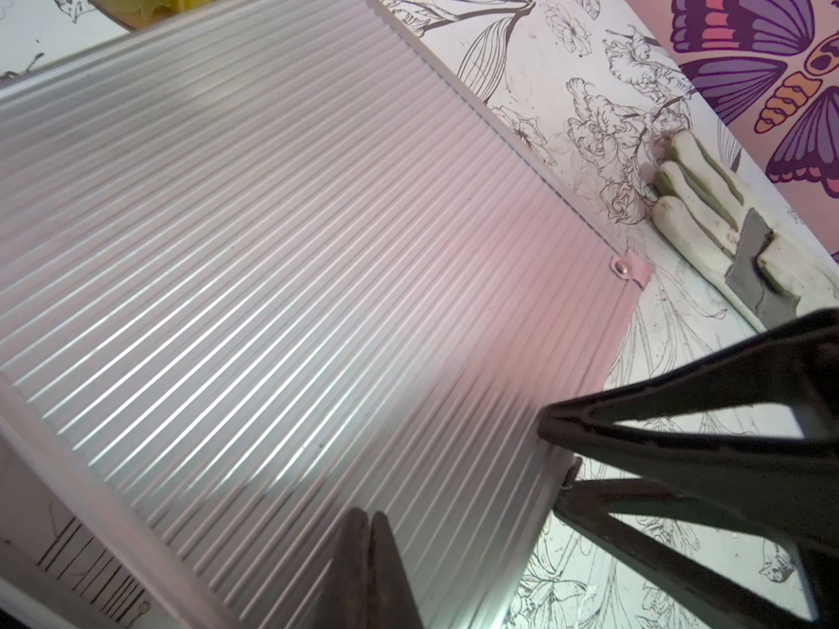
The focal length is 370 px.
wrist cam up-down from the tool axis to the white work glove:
1.1 in up
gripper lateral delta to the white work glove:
11.2 in right
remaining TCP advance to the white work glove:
10.2 in
